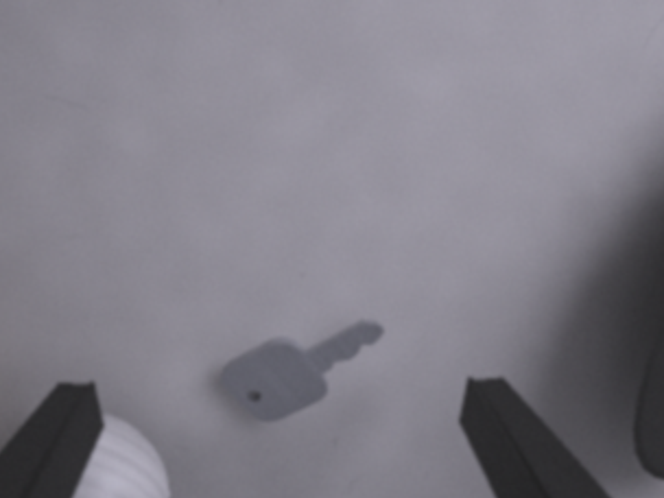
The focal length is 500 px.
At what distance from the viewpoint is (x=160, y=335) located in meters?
0.12

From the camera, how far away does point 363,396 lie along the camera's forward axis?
13.1cm

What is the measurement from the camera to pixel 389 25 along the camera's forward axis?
0.296 feet

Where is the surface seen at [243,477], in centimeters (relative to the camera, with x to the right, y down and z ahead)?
(-2.6, 7.1, 14.3)

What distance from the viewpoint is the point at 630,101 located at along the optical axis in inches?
4.03

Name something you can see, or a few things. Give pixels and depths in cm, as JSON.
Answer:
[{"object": "key", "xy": [291, 370], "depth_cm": 12.1}]

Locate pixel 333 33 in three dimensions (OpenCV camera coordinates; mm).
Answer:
(1, -41, 90)

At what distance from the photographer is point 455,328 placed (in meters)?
0.12

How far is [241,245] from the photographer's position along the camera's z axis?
0.353 feet

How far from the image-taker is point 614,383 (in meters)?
0.14

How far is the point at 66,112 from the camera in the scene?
3.53 inches

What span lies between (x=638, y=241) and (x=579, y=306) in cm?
2.5
